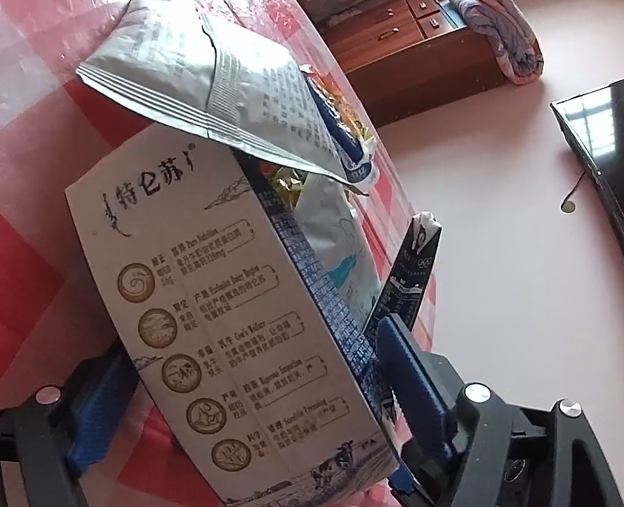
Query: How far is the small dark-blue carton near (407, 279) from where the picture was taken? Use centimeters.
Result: About 20.9 centimeters from the camera.
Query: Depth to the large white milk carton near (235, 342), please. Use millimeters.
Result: The large white milk carton near (235, 342) sits about 92 millimeters away.
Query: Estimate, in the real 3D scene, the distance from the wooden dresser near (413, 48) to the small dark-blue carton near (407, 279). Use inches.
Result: The distance is about 53.1 inches.
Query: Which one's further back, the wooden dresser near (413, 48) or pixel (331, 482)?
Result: That would be the wooden dresser near (413, 48).
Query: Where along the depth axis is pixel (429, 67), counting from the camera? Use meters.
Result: It's about 1.268 meters away.
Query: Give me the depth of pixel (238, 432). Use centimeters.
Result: The camera is 8.9 centimeters from pixel (238, 432).
